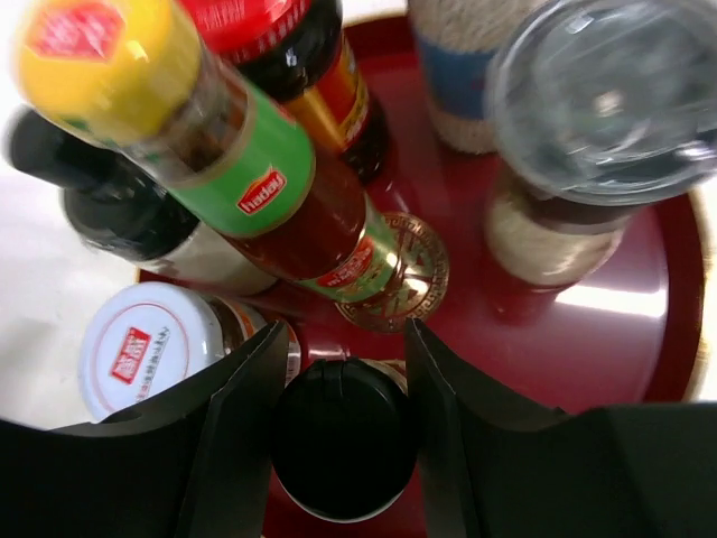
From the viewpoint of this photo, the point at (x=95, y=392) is 6.8 in away.
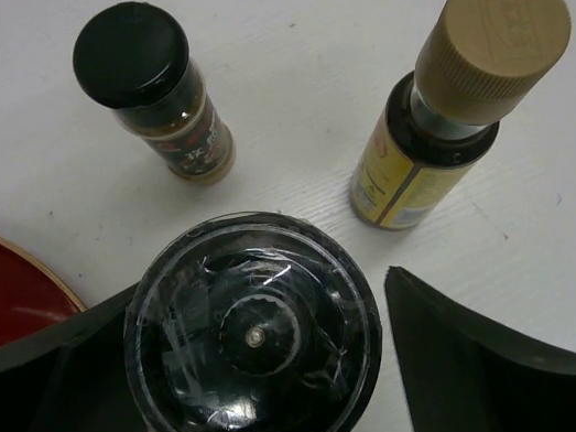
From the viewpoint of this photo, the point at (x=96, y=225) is 9.8 in away.
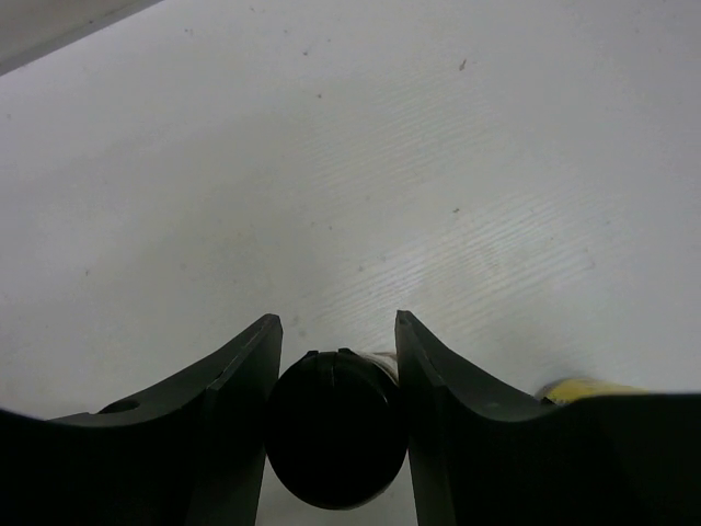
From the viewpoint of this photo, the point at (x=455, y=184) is 9.4 in away.
